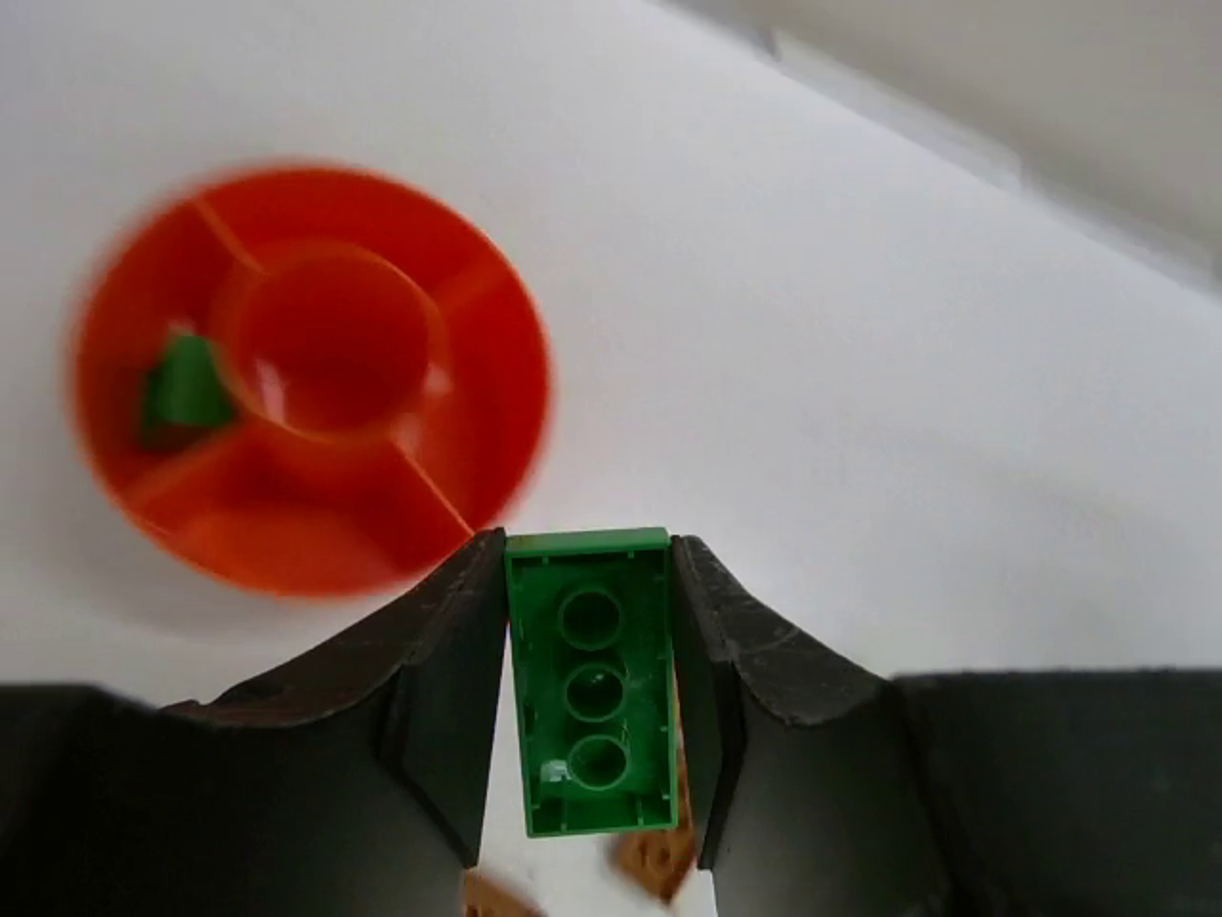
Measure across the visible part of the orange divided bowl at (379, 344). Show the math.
Actual size ~ 14.6 cm
Edge pixels: (73, 382), (547, 382)
Size in the image = 547 - 73 = 474 px
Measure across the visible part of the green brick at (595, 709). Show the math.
Actual size ~ 6.0 cm
Edge pixels: (586, 531), (602, 831)
Size in the image = sqrt((602 - 586)**2 + (831 - 531)**2) = 300 px
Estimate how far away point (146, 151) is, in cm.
32.9
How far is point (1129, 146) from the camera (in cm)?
50.8
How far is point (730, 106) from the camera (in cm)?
46.7
